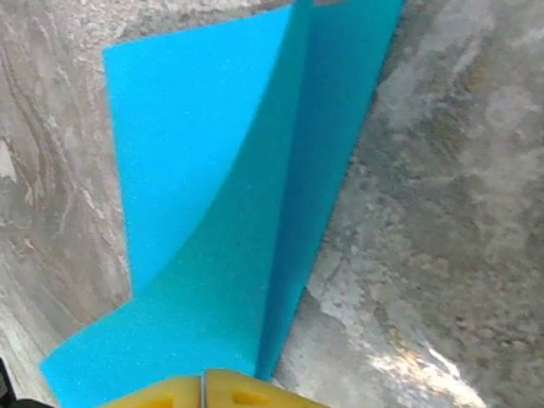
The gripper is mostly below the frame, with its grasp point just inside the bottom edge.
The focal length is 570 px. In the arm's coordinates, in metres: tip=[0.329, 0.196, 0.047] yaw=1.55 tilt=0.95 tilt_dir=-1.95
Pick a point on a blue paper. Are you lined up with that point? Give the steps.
Blue paper: pixel (239, 113)
Going straight down, the gripper lands at: (331, 345)
Gap right in the image ≈ -0.021 m
Gap up in the image ≈ 0.046 m
Image right, in the arm's axes = (cos(yaw), sin(yaw)) = (cos(1.55), sin(1.55)) = (0.021, 1.000)
Image up, in the arm's axes = (-sin(yaw), cos(yaw)) = (-1.000, 0.021)
Move = gap right × image right + gap up × image up = -0.021 × (0.021, 1.000) + 0.046 × (-1.000, 0.021) = (-0.046, -0.020) m
Target = tip + move = (0.329, 0.196) + (-0.046, -0.020) = (0.283, 0.176) m
Length of the move = √((-0.046)² + (-0.020)²) = 0.050 m
Lined up (within 0.02 m)? 0.050 ≥ 0.02, so no
